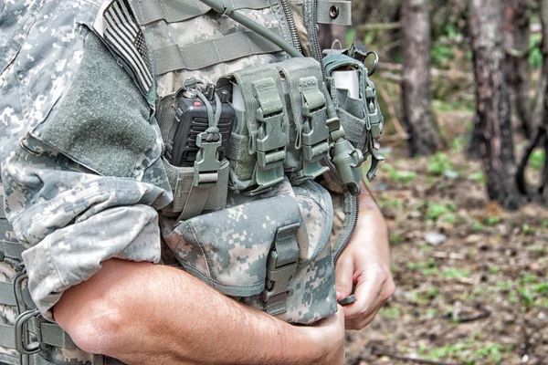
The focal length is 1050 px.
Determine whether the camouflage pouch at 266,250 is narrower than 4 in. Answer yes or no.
No.
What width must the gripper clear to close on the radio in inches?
2.5
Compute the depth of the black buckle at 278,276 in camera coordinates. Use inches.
46.1
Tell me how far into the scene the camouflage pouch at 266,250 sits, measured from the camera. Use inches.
45.5
